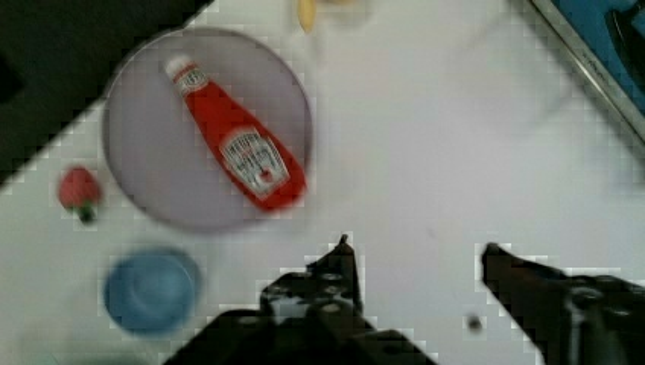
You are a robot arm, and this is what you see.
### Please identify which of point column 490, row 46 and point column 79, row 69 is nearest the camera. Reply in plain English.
Between point column 490, row 46 and point column 79, row 69, the lens is nearest to point column 490, row 46.

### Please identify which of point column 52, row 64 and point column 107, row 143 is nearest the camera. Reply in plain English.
Between point column 52, row 64 and point column 107, row 143, the lens is nearest to point column 107, row 143.

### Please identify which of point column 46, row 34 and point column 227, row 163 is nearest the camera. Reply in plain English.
Between point column 46, row 34 and point column 227, row 163, the lens is nearest to point column 227, row 163.

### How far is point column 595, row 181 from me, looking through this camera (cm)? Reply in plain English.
The estimated depth of point column 595, row 181 from the camera is 58.2 cm.

